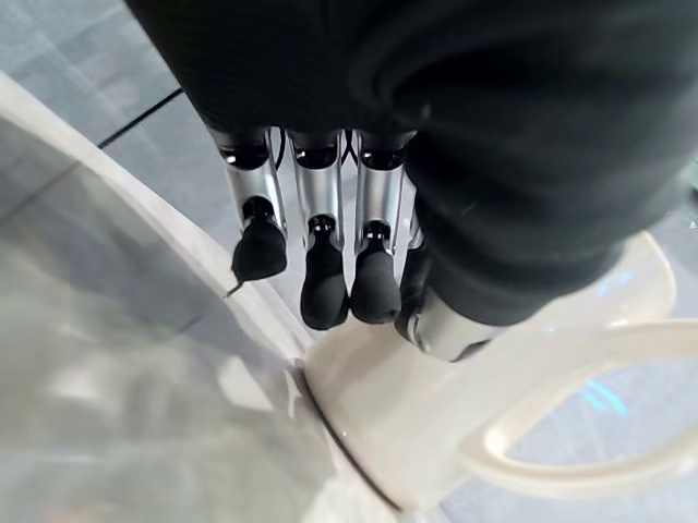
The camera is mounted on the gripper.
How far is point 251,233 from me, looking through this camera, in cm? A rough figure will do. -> Point 251,233 sits about 13 cm away.
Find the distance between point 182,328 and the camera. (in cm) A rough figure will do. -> Point 182,328 sits about 11 cm away.
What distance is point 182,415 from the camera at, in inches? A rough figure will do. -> Roughly 3 in from the viewpoint.
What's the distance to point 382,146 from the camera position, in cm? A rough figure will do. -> I'd say 11 cm.
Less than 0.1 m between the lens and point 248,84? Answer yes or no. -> yes
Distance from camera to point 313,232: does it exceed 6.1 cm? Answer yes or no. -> yes
